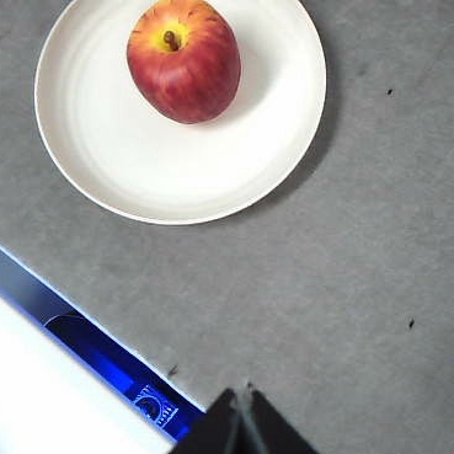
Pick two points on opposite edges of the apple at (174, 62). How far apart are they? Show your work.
Physical span ≈ 7.1 cm
Edge pixels: (128, 62), (240, 62)
Span in pixels = 240 - 128 = 112 px
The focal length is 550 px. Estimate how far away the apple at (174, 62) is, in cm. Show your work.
Distance = focal length · physical span / span in pixels = 550 · 7.1 / 112 = 34.9 cm
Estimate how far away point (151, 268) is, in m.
0.386
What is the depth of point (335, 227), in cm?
38.2
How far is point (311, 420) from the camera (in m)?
0.362
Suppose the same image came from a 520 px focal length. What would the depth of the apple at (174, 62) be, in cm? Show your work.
Distance = focal length · physical span / span in pixels = 520 · 7.1 / 112 = 33.0 cm
